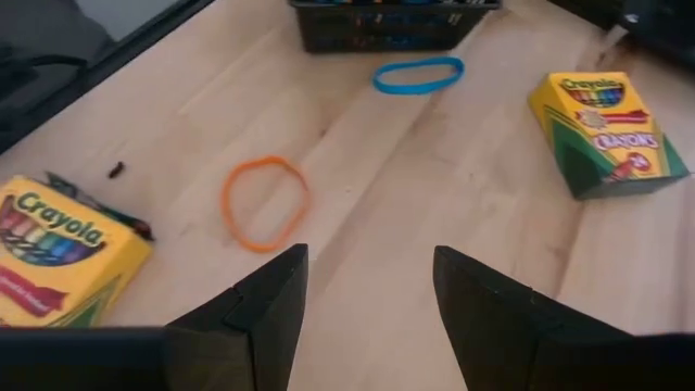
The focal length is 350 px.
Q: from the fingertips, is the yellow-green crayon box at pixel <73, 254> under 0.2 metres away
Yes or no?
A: Yes
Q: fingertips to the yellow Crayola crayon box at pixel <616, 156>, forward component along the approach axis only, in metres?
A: 0.139 metres
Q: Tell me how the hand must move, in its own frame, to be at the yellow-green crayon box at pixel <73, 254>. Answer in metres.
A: 0.143 metres to the left; 0.030 metres down; 0.053 metres forward
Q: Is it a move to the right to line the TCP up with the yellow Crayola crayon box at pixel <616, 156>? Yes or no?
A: Yes
